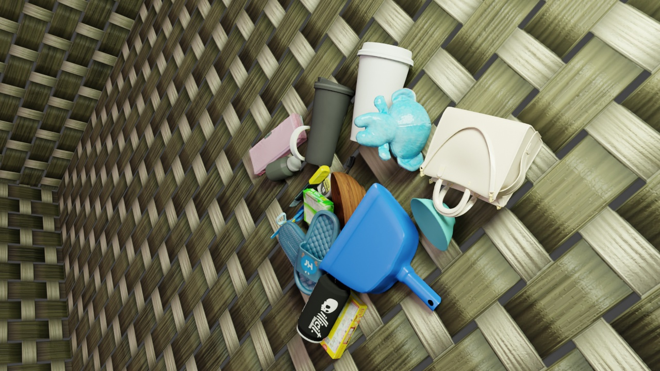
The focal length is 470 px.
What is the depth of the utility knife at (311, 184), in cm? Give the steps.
Edges: (328, 165), (294, 206)
True size across the view: about 14.2 cm
Size in pixels = sqrt((328 - 294)^2 + (206 - 165)^2) = 53 px
Distance = focal length * true size / size in pixels = 470 * 14.2 / 53 = 125.9 cm
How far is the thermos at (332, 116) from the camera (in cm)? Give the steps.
Edges: (336, 82), (310, 164)
True size across the view: about 22.1 cm
Size in pixels = sqrt((336 - 310)^2 + (164 - 82)^2) = 86 px
Distance = focal length * true size / size in pixels = 470 * 22.1 / 86 = 120.8 cm
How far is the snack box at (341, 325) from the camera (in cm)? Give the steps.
Edges: (361, 300), (328, 355)
True size across the view: about 15.1 cm
Size in pixels = sqrt((361 - 328)^2 + (355 - 300)^2) = 64 px
Distance = focal length * true size / size in pixels = 470 * 15.1 / 64 = 110.9 cm
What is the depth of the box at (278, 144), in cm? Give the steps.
Edges: (251, 163), (303, 122)
True size across the view: about 19.8 cm
Size in pixels = sqrt((303 - 251)^2 + (163 - 122)^2) = 66 px
Distance = focal length * true size / size in pixels = 470 * 19.8 / 66 = 141.0 cm
